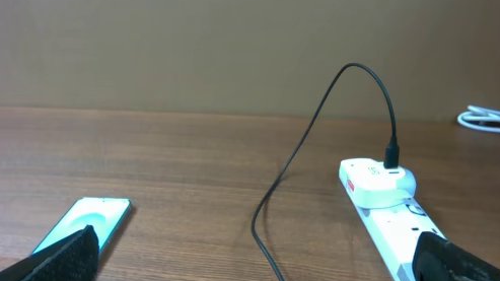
Checking: how far is the phone from my camera right now? (Unit: cm) Answer: 37
Which way to the phone from the tool tip, left or right? Answer: left
